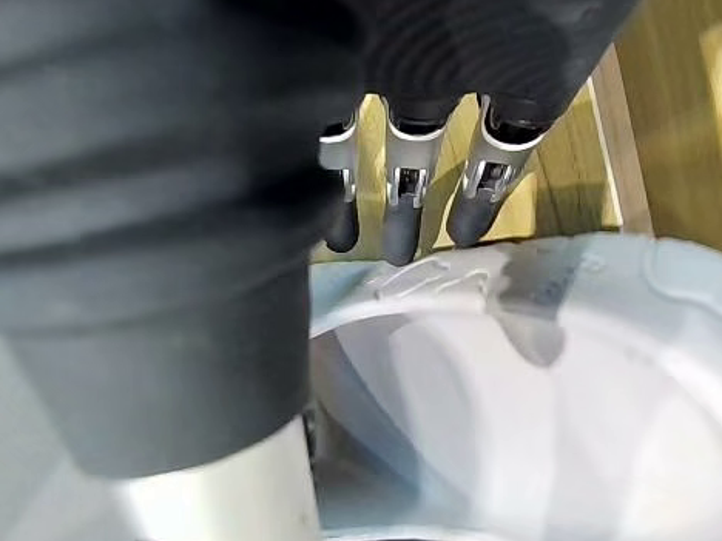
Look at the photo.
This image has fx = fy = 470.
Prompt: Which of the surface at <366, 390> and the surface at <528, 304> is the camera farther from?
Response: surface at <366, 390>

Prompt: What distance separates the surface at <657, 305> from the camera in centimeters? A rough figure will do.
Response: 10

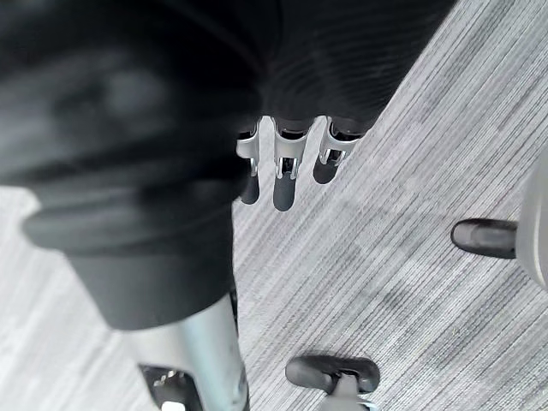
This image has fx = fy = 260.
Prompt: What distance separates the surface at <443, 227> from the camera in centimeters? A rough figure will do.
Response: 49

